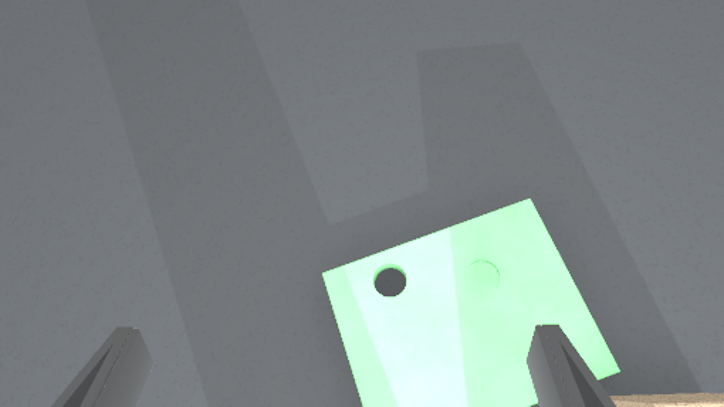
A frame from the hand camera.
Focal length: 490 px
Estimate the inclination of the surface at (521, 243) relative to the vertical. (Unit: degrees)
90 degrees
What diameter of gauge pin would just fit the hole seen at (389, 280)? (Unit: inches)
0.8 in
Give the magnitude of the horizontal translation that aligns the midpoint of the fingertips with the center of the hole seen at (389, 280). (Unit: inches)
1.9 in
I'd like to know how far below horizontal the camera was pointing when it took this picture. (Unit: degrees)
70 degrees
